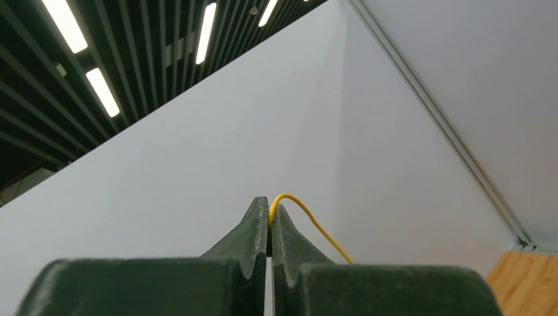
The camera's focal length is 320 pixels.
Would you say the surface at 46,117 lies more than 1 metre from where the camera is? yes
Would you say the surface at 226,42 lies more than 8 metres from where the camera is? no
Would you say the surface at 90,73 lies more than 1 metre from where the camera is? yes
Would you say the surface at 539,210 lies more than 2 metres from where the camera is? no
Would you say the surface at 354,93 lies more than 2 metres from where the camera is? no
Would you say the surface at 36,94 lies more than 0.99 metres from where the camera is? yes
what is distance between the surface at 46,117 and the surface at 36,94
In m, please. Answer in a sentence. The vector from the surface at 46,117 to the surface at 36,94 has a length of 0.29 metres.
